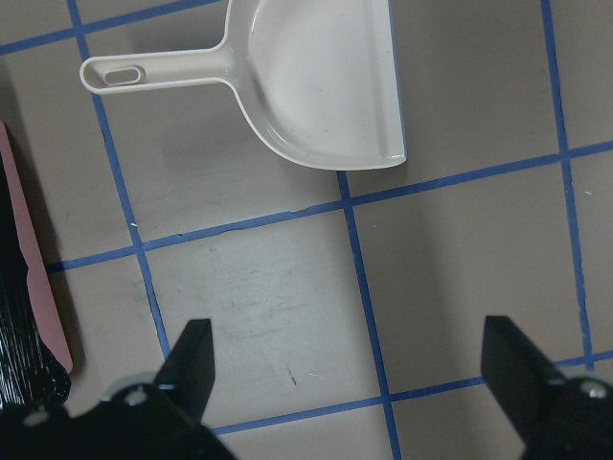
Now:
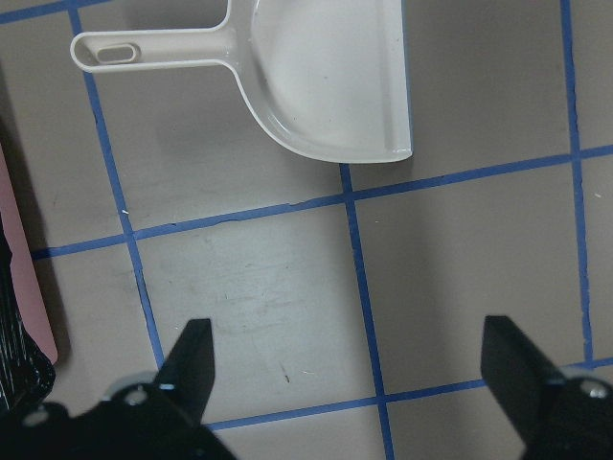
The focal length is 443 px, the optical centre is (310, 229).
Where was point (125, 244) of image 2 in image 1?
[135, 256]
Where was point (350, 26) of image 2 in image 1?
[341, 41]
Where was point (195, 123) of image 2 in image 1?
[198, 138]
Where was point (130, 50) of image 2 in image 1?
[135, 72]
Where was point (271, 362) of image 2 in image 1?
[278, 366]
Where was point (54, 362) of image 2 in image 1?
[69, 371]
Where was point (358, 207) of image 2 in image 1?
[356, 212]
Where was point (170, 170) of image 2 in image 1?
[176, 183]
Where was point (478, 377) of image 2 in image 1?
[480, 375]
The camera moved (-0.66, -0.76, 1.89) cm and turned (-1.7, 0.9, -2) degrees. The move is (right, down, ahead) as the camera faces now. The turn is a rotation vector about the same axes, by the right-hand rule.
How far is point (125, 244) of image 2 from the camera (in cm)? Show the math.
Same point in image 1: (135, 256)
Lens distortion: small
Without the rotation = (135, 256) rotated by (1.7, -0.9, 2) degrees = (127, 237)
Disparity in y = 237 − 244 = -7 px, too small to triangulate
Depth by eye ≈ 47.2 cm
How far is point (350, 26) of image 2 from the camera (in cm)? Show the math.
Same point in image 1: (341, 41)
Lens distortion: small
Without the rotation = (341, 41) rotated by (1.7, -0.9, 2) degrees = (341, 27)
Disparity in x = 341 − 350 = -9 px, too small to triangulate
Depth by eye ≈ 43.3 cm
